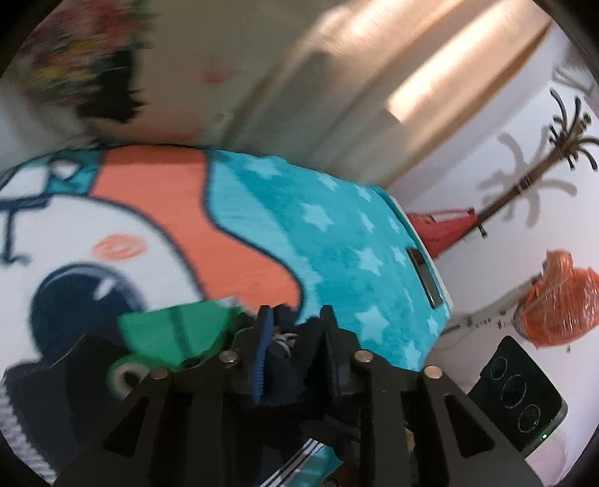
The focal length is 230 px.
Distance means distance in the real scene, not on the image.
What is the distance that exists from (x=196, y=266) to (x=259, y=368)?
13.4 centimetres

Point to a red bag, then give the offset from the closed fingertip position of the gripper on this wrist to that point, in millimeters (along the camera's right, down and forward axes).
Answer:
[442,229], offset (517, -115, 574)

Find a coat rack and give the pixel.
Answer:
(532, 176)

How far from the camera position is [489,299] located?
764 mm

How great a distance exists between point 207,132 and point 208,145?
0.036m

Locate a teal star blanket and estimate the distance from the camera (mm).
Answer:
(337,240), 335 mm

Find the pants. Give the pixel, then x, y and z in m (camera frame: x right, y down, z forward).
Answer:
(281,360), at (-0.007, 0.049, 0.096)

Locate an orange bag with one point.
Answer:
(562, 300)

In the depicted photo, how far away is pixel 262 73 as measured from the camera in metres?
0.180

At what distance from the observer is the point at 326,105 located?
305 millimetres

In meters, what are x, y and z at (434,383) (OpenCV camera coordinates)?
(0.050, 0.048, 0.063)

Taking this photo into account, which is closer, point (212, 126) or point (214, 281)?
point (214, 281)

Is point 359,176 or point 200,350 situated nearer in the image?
point 200,350

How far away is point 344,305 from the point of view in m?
0.270

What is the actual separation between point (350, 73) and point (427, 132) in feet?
0.968

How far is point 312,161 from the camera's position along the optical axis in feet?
1.417

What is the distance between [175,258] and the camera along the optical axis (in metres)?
0.177

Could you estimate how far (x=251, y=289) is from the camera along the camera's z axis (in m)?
0.211

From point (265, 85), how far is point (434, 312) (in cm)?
52.5

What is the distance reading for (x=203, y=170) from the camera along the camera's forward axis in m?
0.243

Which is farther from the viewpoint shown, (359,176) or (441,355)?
(441,355)

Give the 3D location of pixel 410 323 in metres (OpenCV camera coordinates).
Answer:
(0.191, 0.122, 0.343)
